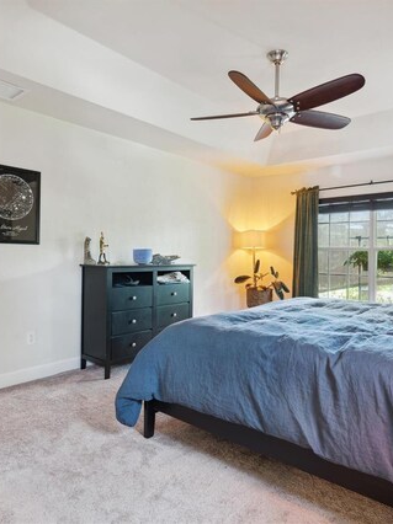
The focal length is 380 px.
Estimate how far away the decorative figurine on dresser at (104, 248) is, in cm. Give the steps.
Edge pixels: (103, 232), (103, 265)
Physical span ≈ 33.0 cm
Span in pixels = 265 - 232 = 33 px
Depth = focal length * physical span / span in pixels = 380 * 33.0 / 33 = 380.0 cm
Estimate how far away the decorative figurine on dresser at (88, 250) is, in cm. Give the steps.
Edge pixels: (89, 236), (89, 264)
Physical span ≈ 28.0 cm
Span in pixels = 264 - 236 = 28 px
Depth = focal length * physical span / span in pixels = 380 * 28.0 / 28 = 380.0 cm
